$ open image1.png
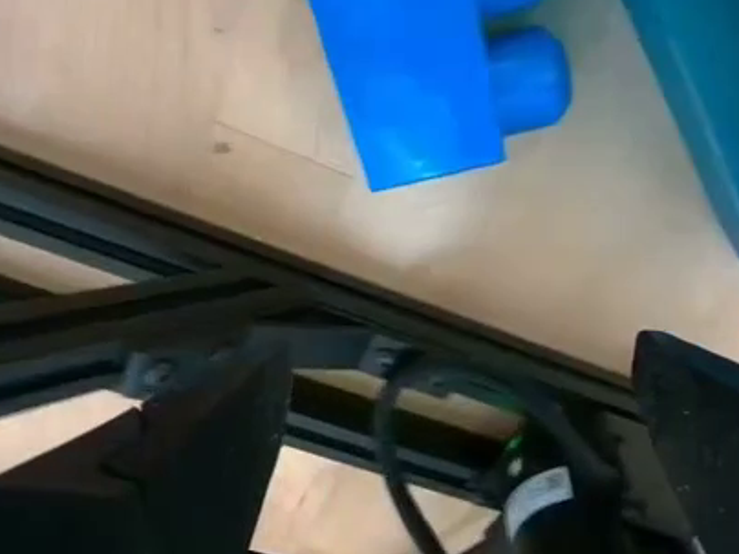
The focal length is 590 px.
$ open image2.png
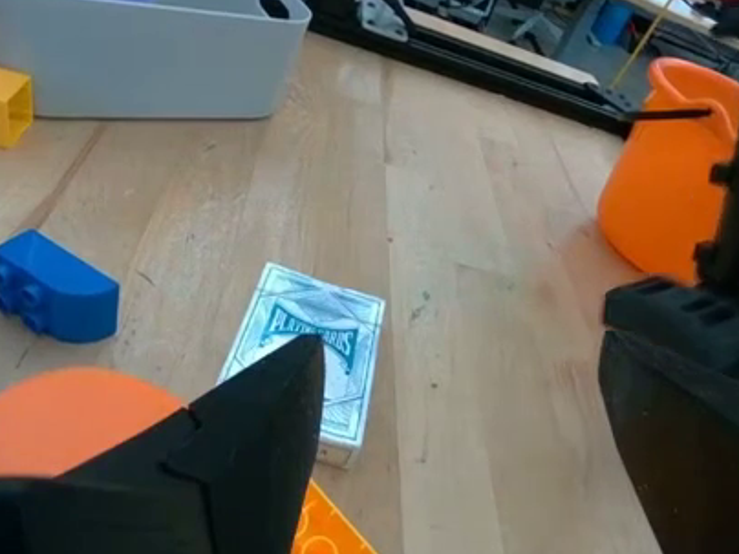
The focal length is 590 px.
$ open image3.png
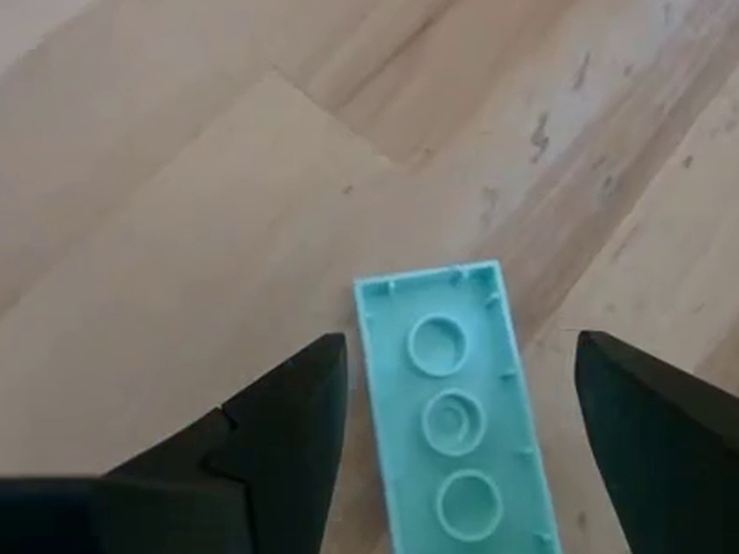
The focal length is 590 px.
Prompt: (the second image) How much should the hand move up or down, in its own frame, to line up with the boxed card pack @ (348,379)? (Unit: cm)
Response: Relative to where the jaws point in the wrist view, the boxed card pack @ (348,379) is 9.3 cm down.

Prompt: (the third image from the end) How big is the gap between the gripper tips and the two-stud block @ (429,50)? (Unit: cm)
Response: Straight-line range from the fingertips to the two-stud block @ (429,50): 8.4 cm.

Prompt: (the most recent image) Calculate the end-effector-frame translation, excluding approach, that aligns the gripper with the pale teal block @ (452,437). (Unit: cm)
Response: The lateral and vertical move bringing the gripper in line with the pale teal block @ (452,437) is 0.1 cm to the left and 2.0 cm down.

